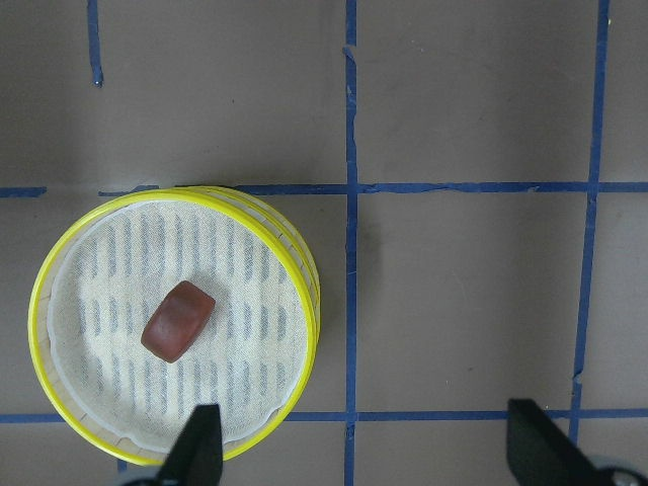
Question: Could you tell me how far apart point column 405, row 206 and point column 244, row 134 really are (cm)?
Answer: around 17.1 cm

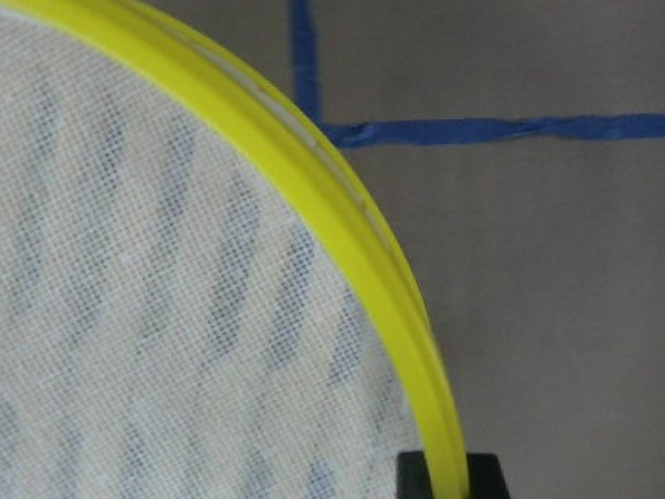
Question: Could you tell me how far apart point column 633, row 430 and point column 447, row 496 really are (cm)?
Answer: around 20.2 cm

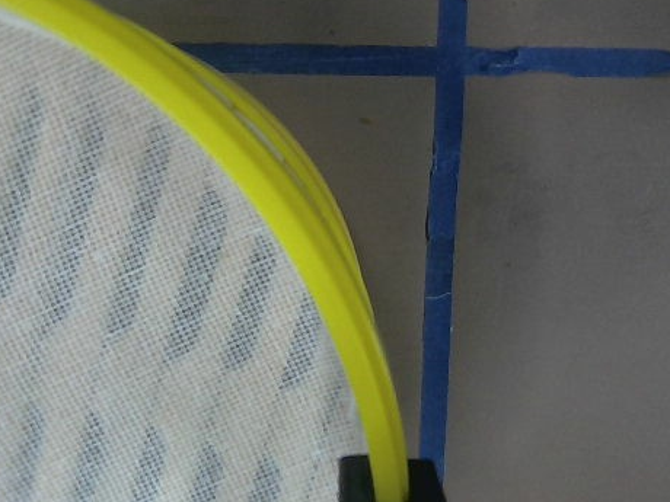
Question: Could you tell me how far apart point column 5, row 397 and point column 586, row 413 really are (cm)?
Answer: around 20.1 cm

